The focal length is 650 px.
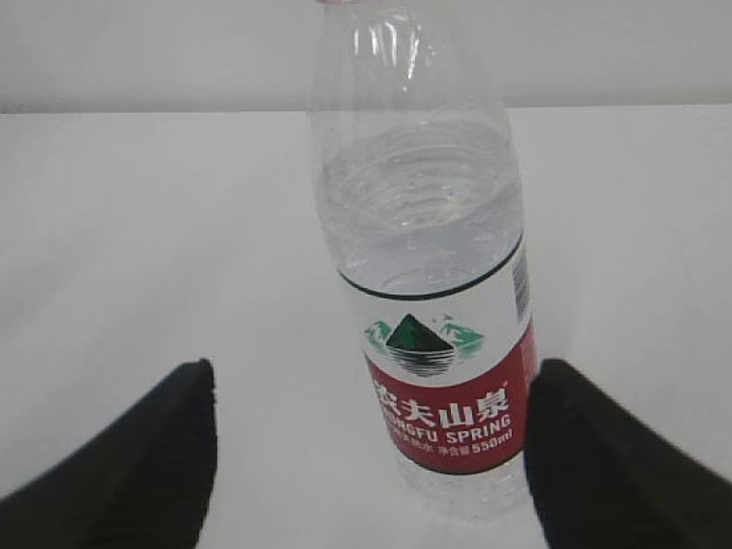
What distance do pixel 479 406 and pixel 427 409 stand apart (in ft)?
0.058

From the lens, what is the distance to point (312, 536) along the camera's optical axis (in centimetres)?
28.2

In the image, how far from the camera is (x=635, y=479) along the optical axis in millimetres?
79

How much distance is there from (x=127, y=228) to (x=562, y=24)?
36.5cm

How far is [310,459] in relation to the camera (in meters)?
0.312

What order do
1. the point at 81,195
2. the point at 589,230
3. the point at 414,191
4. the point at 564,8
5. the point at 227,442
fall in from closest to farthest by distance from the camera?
the point at 414,191 < the point at 227,442 < the point at 589,230 < the point at 564,8 < the point at 81,195

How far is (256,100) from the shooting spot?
0.622m

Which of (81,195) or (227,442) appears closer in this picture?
(227,442)

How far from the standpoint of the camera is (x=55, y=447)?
355 millimetres

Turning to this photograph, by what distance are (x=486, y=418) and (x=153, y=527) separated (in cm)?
15.7

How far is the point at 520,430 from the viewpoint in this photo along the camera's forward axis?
0.806 ft

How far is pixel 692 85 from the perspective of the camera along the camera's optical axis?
0.467 m

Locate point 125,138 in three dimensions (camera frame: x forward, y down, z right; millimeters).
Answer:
(656, -137, -242)

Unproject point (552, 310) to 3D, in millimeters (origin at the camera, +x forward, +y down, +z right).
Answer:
(348, 19, 100)

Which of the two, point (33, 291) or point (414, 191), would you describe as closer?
point (414, 191)

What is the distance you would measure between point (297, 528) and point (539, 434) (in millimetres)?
203

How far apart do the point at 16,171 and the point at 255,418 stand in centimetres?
46.4

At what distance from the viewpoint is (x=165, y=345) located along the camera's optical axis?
0.397 m

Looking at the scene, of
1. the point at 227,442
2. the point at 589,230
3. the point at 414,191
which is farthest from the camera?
the point at 589,230

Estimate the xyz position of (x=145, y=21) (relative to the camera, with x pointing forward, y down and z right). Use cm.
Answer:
(60.7, -23.7, -20.7)

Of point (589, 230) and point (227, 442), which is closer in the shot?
point (227, 442)

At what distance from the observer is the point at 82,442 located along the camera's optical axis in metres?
0.353

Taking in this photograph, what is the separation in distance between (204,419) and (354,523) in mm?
189
